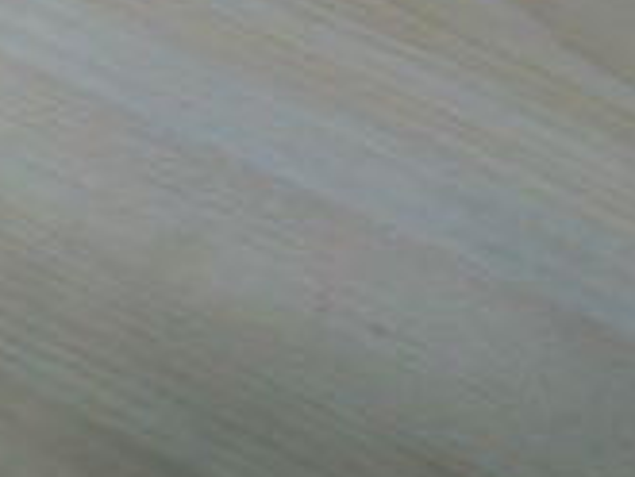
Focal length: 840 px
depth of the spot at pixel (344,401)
13.6 centimetres.
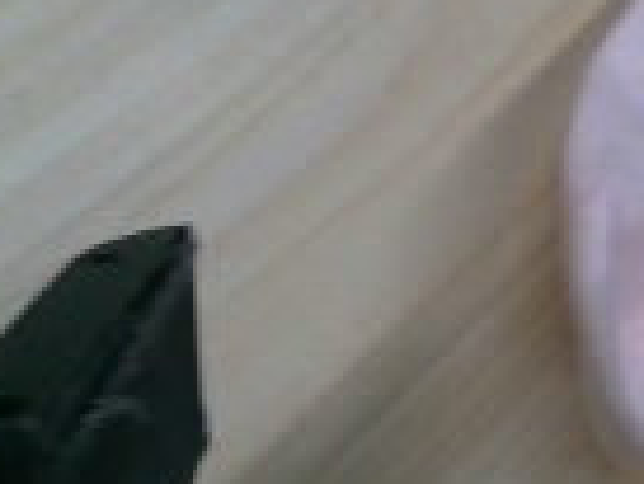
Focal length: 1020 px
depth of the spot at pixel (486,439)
14.9 centimetres.
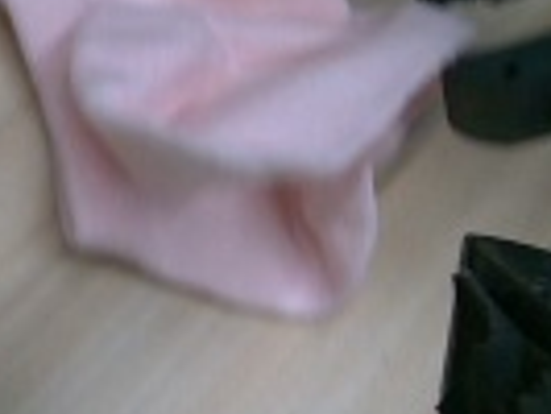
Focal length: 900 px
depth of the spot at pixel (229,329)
17.8 centimetres.
